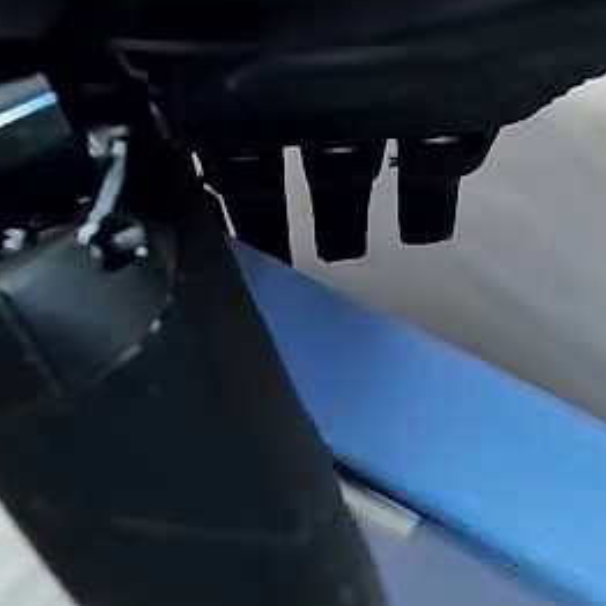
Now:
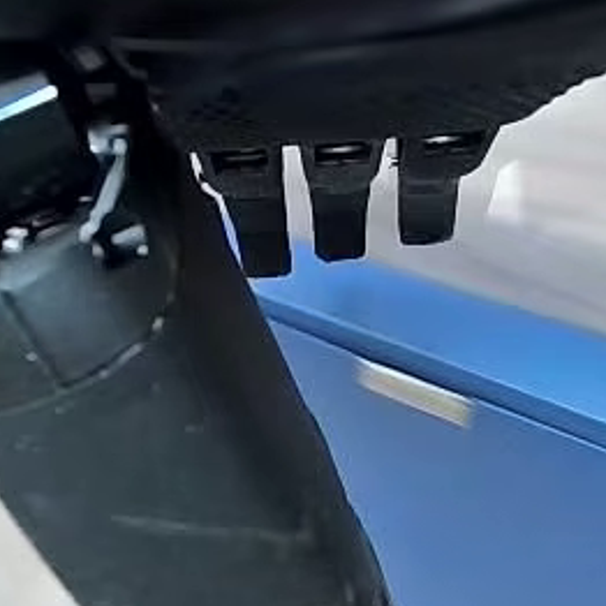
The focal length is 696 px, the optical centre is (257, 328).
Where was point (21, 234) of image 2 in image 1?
on the gripper
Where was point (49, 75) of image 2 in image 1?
on the gripper
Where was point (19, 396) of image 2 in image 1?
on the gripper
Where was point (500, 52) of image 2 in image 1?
on the gripper
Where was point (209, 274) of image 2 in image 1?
on the gripper
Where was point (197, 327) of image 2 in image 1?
on the gripper
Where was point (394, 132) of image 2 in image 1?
on the gripper
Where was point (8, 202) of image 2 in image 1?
on the gripper
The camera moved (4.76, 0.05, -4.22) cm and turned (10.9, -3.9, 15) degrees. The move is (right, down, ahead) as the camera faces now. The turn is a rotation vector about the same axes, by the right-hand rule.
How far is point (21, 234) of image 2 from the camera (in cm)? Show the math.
Same point in image 1: it moves with the camera, so can't triangulate
Depth: about 6.1 cm
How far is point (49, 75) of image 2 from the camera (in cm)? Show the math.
Same point in image 1: it moves with the camera, so can't triangulate
Depth: about 5.5 cm
